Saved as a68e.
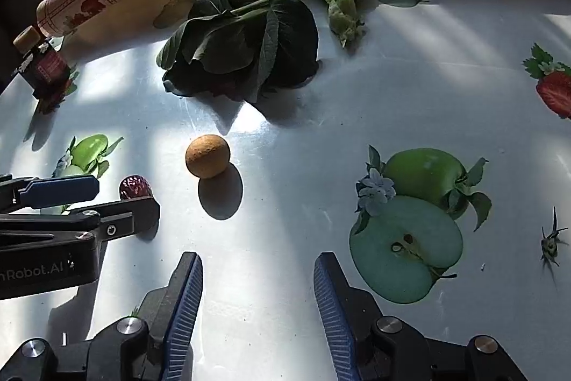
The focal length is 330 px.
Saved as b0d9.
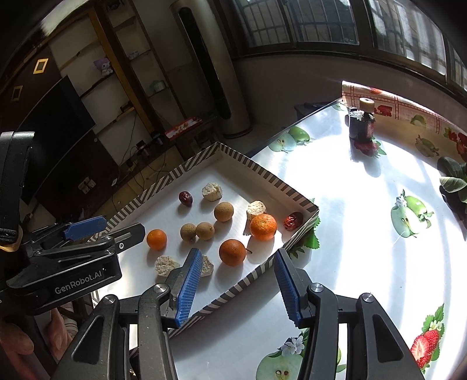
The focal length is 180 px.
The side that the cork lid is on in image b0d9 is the right.
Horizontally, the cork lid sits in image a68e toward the left.
